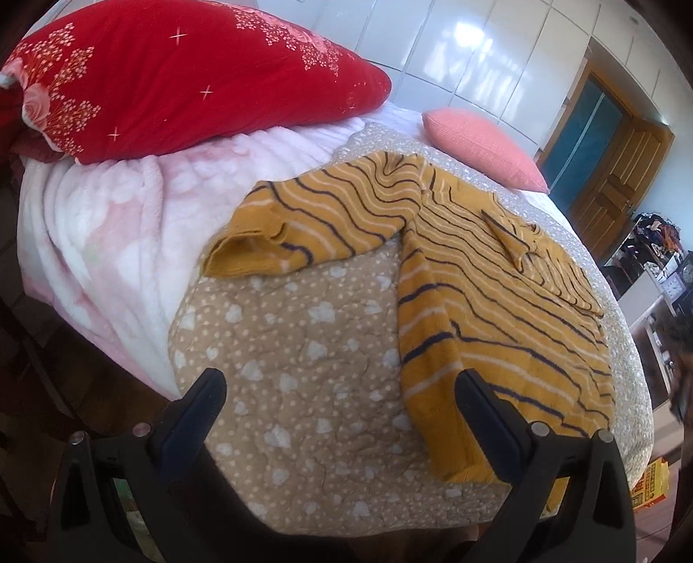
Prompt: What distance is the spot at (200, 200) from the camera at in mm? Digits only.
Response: 233

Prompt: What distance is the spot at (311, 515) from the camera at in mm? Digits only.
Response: 137

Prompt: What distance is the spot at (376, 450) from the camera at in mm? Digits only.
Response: 177

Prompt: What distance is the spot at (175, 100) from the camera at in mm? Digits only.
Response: 236

